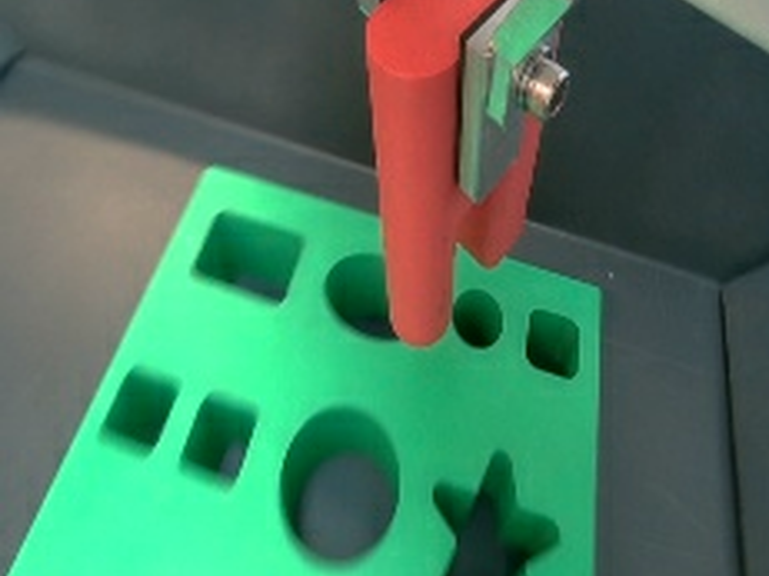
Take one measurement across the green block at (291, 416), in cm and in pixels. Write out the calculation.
Real size ≈ 23.7 cm
Endpoints: (88, 416), (597, 416)
Size in the image = 597 - 88 = 509 px
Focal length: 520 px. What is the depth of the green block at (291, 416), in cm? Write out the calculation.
Depth = focal length · real size / size in the image = 520 · 23.7 / 509 = 24.2 cm
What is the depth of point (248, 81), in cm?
36.4
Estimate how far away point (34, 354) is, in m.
0.297
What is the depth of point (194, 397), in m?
0.241
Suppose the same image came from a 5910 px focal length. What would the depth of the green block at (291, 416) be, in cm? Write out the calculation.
Depth = focal length · real size / size in the image = 5910 · 23.7 / 509 = 275.2 cm
